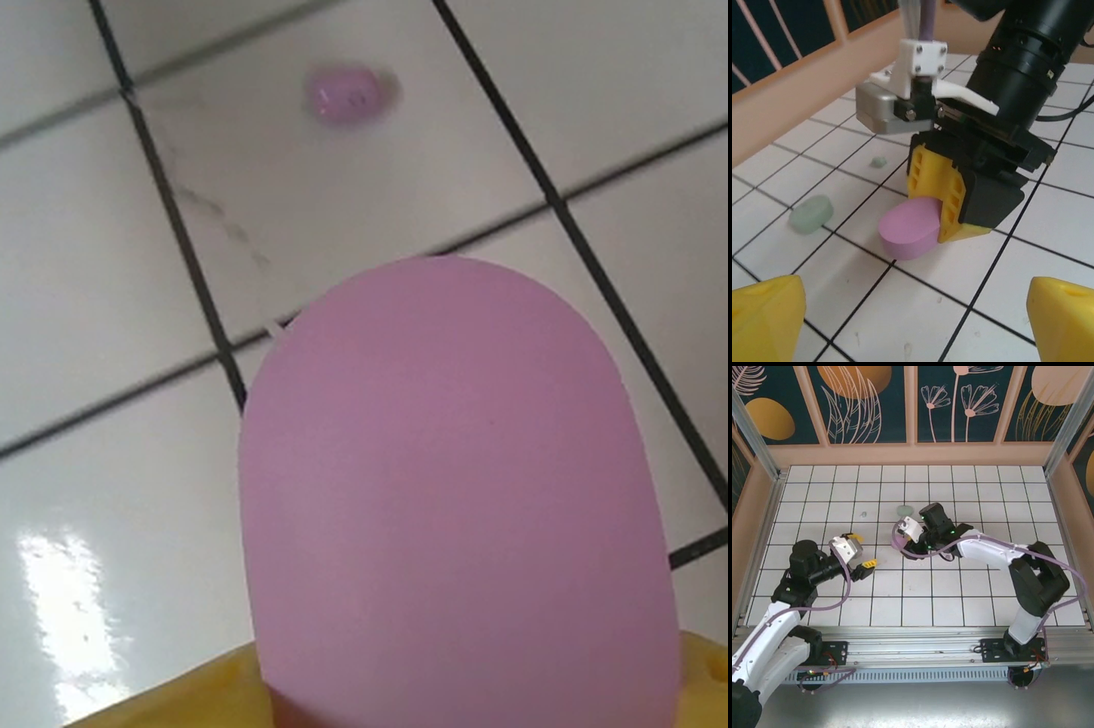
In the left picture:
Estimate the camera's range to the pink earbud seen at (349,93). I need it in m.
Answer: 0.24 m
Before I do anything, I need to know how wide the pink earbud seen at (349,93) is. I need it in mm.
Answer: 26 mm
